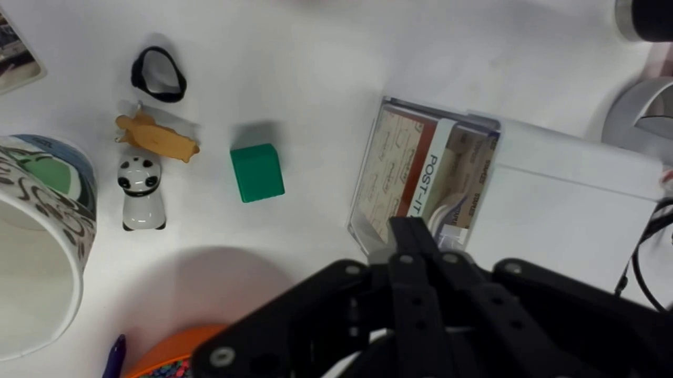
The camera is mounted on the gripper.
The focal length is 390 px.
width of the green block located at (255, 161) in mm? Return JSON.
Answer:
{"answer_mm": 30}
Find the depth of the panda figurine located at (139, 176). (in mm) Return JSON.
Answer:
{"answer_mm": 241}
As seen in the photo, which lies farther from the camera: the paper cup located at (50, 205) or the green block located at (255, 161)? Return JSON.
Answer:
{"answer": "green block"}
